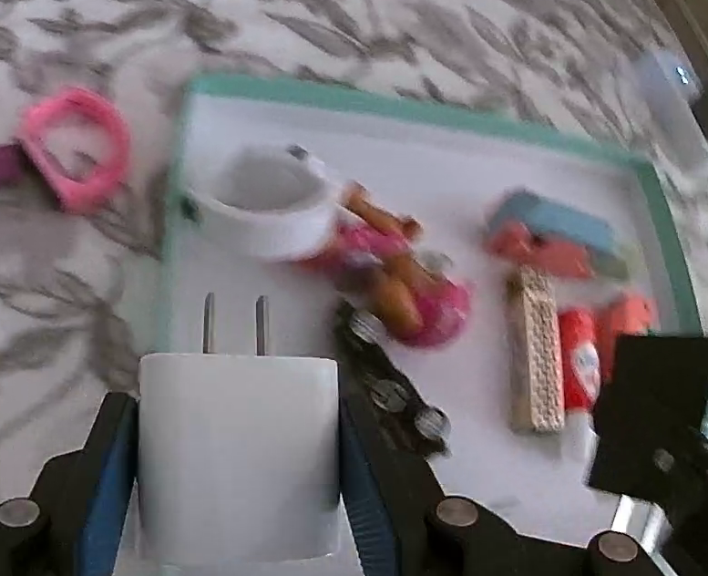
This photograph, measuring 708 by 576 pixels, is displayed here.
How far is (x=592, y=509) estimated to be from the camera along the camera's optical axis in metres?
0.26

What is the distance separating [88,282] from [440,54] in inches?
10.34

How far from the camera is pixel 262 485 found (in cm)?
10.2

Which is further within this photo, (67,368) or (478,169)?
(478,169)

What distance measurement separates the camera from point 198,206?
212mm

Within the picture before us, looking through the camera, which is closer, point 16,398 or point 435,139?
point 16,398

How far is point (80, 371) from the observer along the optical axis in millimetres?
203

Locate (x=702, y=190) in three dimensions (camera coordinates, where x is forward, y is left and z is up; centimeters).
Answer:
(40.5, -30.2, 7.5)

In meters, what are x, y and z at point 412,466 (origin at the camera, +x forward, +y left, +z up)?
(0.094, -0.011, -0.031)

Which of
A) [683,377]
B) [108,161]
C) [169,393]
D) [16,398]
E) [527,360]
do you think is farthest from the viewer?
[527,360]

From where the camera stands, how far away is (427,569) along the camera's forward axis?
0.07 metres

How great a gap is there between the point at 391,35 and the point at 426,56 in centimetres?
2.7

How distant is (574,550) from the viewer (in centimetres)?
7.9

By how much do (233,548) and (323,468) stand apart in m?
0.02

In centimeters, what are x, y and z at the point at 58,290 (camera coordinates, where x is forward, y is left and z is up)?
(21.1, 12.3, -0.2)

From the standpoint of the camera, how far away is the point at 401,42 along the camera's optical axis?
13.30 inches

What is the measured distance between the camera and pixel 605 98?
1.303 feet

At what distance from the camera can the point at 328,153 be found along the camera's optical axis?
0.28m

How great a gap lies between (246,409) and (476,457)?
16.7 centimetres

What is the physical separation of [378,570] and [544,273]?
0.731ft

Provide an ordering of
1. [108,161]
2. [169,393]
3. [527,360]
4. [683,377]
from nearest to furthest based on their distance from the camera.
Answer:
[169,393] → [683,377] → [108,161] → [527,360]

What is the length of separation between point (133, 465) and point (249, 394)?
1.10 inches

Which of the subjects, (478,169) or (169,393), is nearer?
(169,393)
